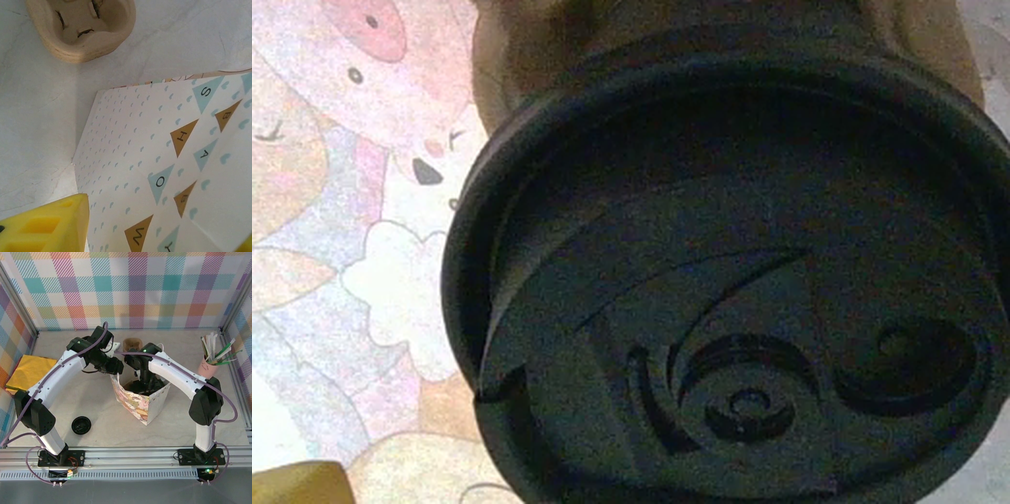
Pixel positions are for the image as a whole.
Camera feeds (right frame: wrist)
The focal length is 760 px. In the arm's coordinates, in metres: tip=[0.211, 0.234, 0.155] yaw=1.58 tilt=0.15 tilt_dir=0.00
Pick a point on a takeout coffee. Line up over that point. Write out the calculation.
Takeout coffee: pixel (748, 307)
Where the gripper would land: (711, 440)
Offset right in the picture ≈ 0.005 m
Offset up in the picture ≈ 0.022 m
Picture right, in the arm's axes = (cos(yaw), sin(yaw)) = (cos(1.58), sin(1.58)) = (-0.009, 1.000)
Picture up, in the arm's axes = (-sin(yaw), cos(yaw)) = (-1.000, -0.009)
Move = offset right × picture right + offset up × picture up = 0.005 × (-0.009, 1.000) + 0.022 × (-1.000, -0.009) = (-0.022, 0.005) m
New position = tip + move = (0.211, 0.234) + (-0.022, 0.005) = (0.189, 0.239) m
Length of the move = √((-0.022)² + 0.005²) = 0.023 m
Lined up already (within 0.02 m)? 0.023 ≥ 0.02, so no
